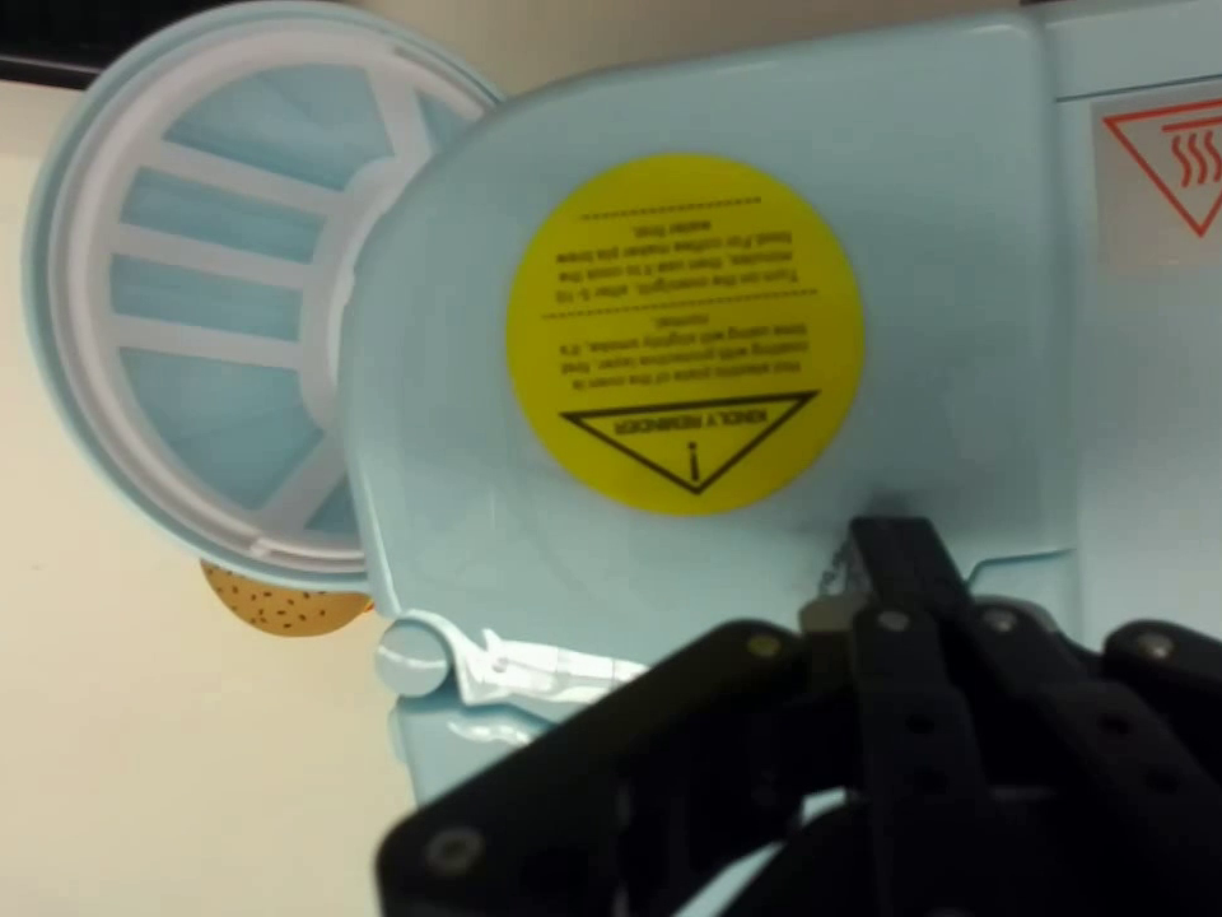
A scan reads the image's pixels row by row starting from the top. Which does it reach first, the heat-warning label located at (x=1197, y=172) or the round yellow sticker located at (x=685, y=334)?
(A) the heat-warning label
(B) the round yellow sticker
(A) the heat-warning label
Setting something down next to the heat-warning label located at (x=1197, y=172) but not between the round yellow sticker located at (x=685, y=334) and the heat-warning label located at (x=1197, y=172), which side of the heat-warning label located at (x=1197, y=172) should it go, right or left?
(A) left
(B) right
(B) right
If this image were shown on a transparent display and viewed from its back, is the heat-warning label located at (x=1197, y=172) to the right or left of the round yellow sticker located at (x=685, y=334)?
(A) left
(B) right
(A) left
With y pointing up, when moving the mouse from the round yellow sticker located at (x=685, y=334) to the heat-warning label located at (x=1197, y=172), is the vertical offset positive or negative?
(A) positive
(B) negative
(A) positive
